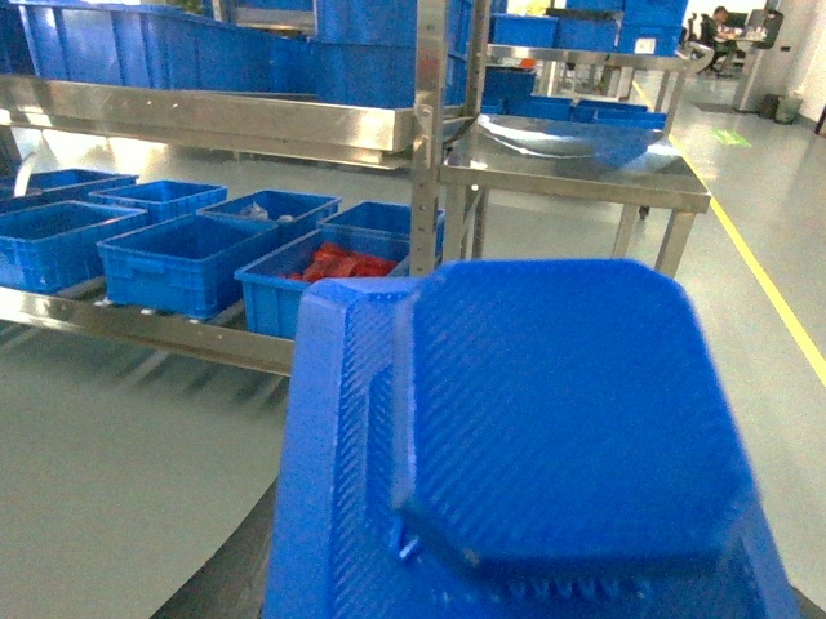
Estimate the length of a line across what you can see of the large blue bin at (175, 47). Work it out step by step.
Real size ≈ 64.0 cm
Edges: (29, 40), (292, 54)
Size in the image = √((292 - 29)² + (54 - 40)²) = 263 px
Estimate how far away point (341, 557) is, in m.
0.065
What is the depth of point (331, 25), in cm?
134.9
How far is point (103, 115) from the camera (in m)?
1.042
